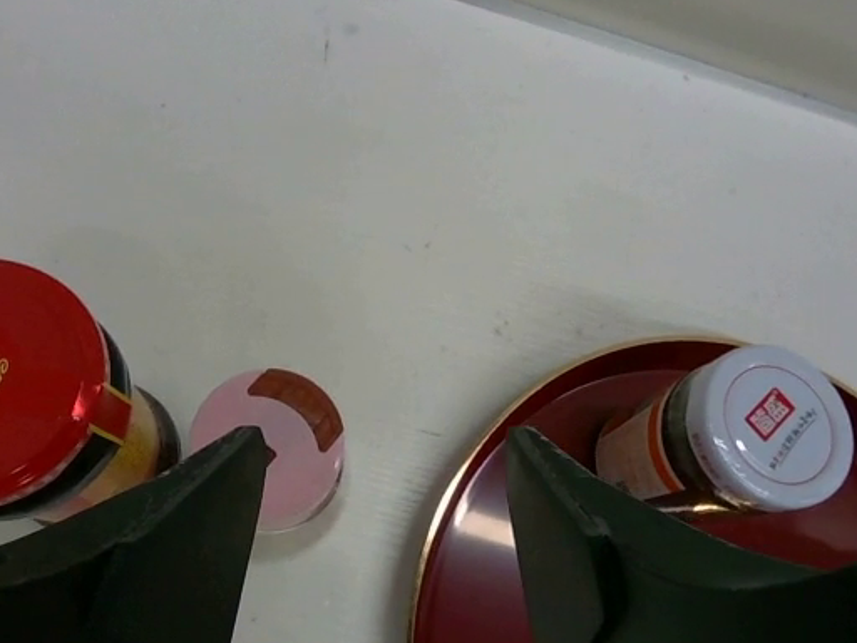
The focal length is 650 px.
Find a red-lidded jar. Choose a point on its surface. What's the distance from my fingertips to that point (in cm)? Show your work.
Where the fingertips would meet: pixel (382, 442), depth ≈ 14.9 cm
Red-lidded jar: pixel (15, 414), depth ≈ 16.0 cm
Forward = object depth − fingertip depth = 16.0 − 14.9 = 1.1 cm
Right of the fingertips ≈ -9.1 cm
Down from the fingertips ≈ -0.5 cm
Total distance = √(forward² + right² + down²) = √(1.1² + (-9.1)² + (-0.5)²) = 9.2 cm
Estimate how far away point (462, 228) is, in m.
0.352
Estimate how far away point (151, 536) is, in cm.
8.6
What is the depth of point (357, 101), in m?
0.365
